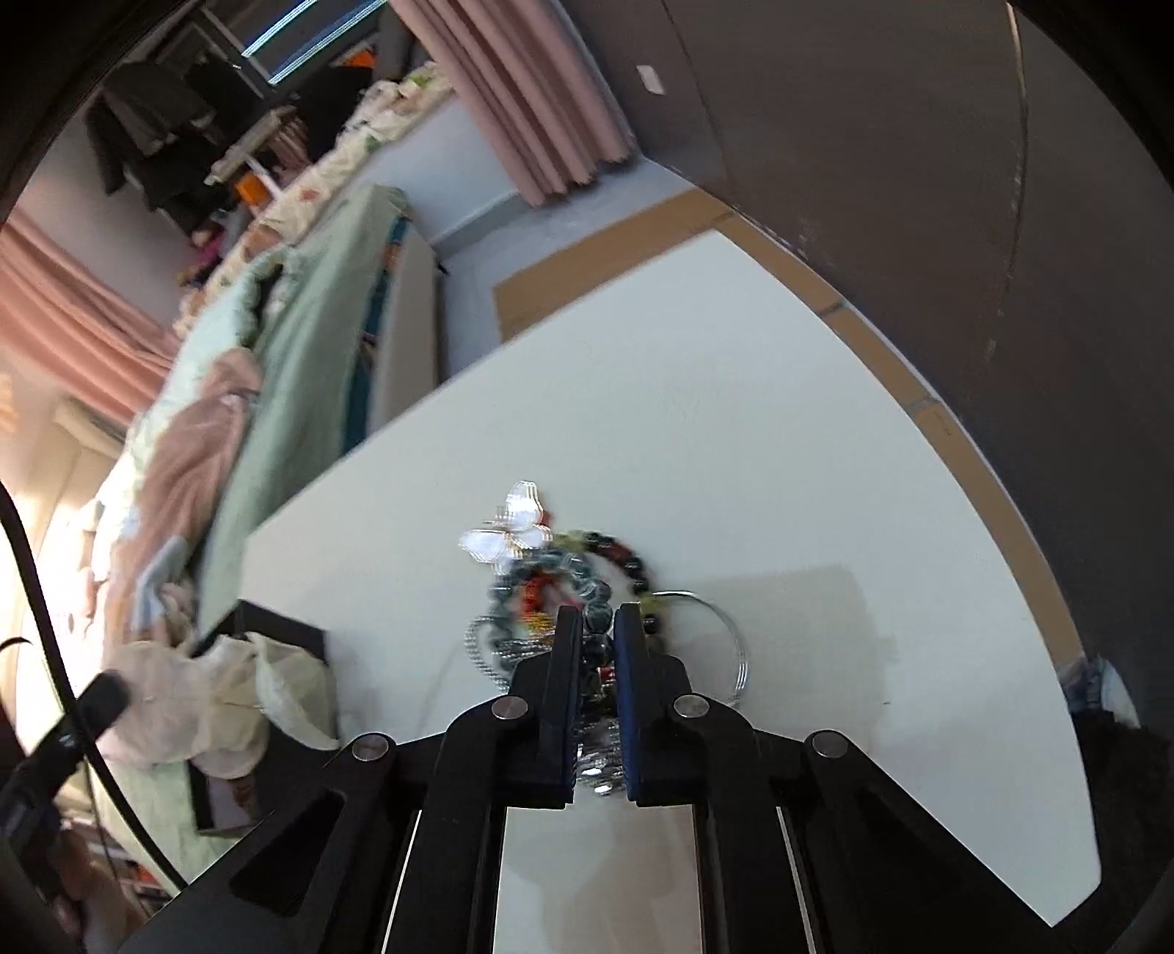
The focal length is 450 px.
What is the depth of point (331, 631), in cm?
21.8
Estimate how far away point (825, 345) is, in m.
0.16
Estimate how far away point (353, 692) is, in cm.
19.3
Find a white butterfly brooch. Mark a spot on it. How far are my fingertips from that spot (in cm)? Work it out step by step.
Where the fingertips would meet: at (597, 630), depth ≈ 12.9 cm
White butterfly brooch: at (519, 531), depth ≈ 18.6 cm
Forward = object depth − fingertip depth = 18.6 − 12.9 = 5.7 cm
Right of the fingertips ≈ -3.1 cm
Down from the fingertips ≈ -2.6 cm
Straight-line distance = √(forward² + right² + down²) = √(5.7² + (-3.1)² + (-2.6)²) = 7.0 cm
